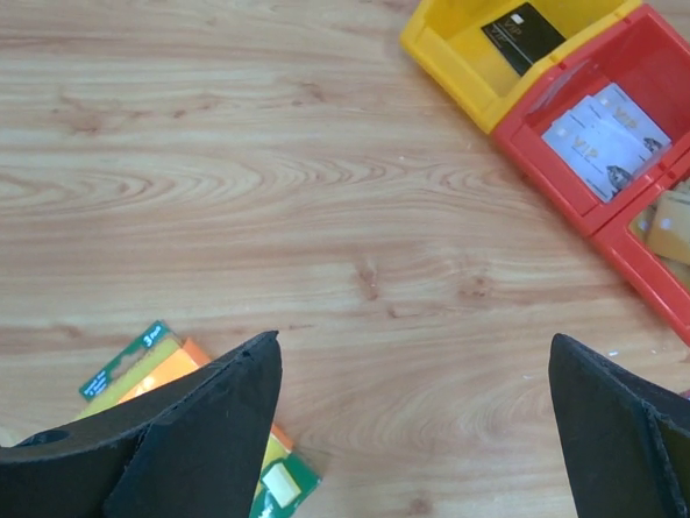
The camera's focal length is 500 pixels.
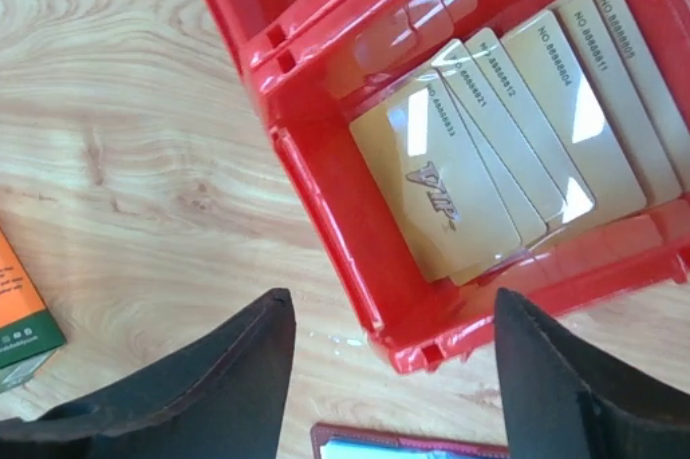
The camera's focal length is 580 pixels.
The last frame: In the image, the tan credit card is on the right.
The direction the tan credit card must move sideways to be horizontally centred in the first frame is left.
